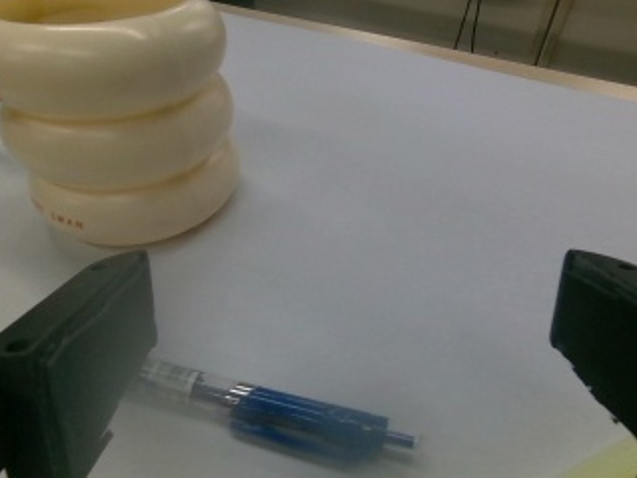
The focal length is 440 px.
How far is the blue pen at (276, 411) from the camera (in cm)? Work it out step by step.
Physical size ≈ 1.6 cm
Edges: (269, 440), (281, 392)
Size in pixels = √((281 − 269)² + (440 − 392)²) = 49 px
Distance = focal length × physical size / size in pixels = 440 × 1.6 / 49 = 14.4 cm
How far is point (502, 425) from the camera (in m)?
0.144
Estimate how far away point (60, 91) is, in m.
0.151
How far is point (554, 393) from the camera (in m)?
0.153
